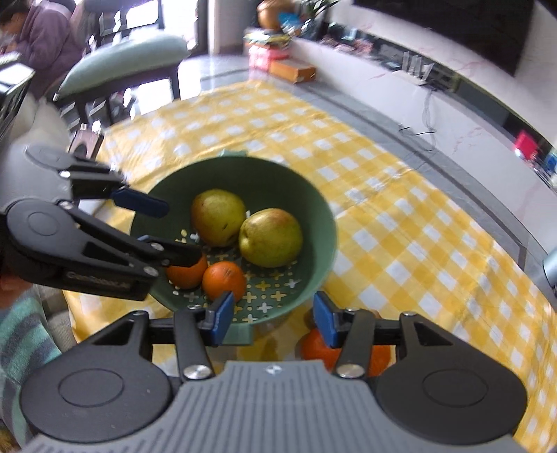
The camera is separated from point (x=447, y=164) by 1.264 m.
In this photo, of point (x=337, y=30) and point (x=407, y=351), the one closer to the camera is point (x=407, y=351).
Taking depth into account, point (x=407, y=351) and point (x=337, y=30) are 2.385 m apart.
